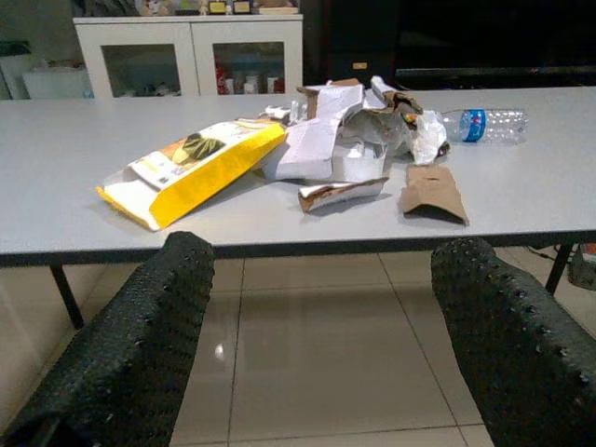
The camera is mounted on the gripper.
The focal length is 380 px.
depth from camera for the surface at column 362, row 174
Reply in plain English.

43.7 centimeters from the camera.

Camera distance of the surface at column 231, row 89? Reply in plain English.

Roughly 129.8 centimeters from the viewpoint.

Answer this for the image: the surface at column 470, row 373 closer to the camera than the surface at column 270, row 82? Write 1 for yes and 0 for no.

1

